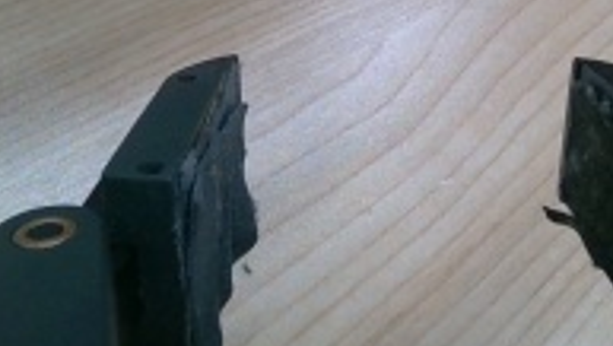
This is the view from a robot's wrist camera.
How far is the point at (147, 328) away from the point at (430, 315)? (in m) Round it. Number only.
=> 0.08
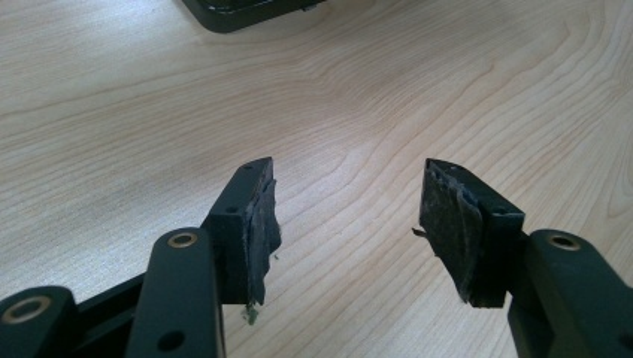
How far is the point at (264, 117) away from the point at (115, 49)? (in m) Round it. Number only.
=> 0.08
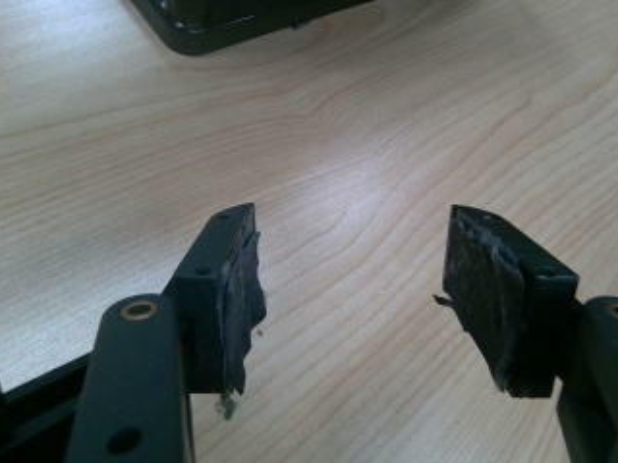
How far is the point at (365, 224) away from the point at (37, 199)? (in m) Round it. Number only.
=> 0.12
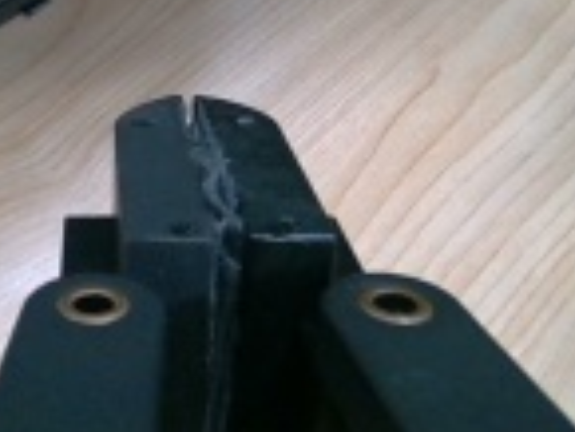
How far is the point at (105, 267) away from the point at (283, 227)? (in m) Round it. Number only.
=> 0.02
